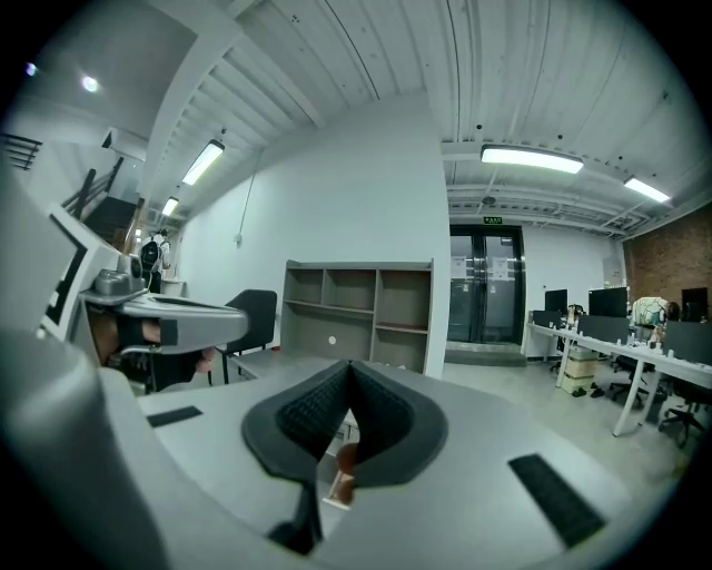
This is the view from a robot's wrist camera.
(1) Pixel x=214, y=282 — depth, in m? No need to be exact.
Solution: 1.8 m.
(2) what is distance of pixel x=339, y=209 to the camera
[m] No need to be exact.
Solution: 1.1 m.
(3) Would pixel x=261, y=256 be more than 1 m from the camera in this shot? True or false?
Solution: True.
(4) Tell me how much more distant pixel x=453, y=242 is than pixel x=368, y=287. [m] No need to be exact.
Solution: 2.3 m.
